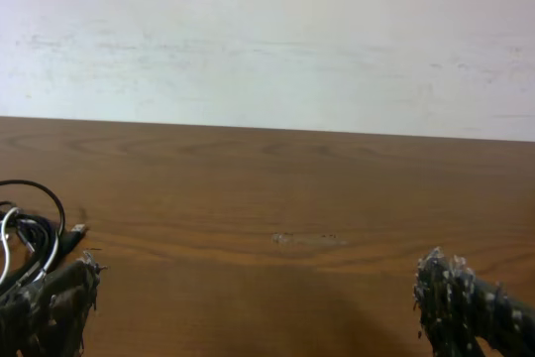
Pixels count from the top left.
left or right of the gripper, the wooden side board at (x=266, y=228)?
right
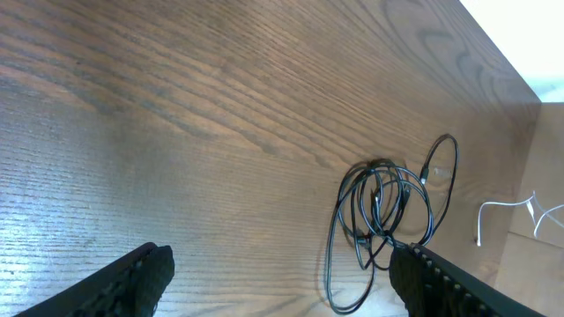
left or right of the gripper, the wooden side board at (x=195, y=110)?
left
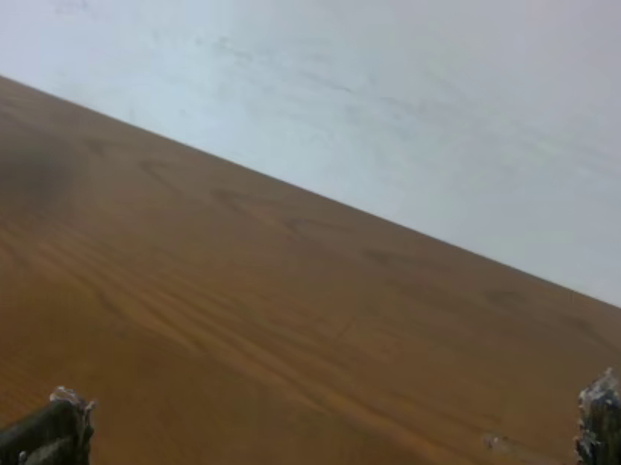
left or right of the gripper, the wooden side board at (x=305, y=351)?
left
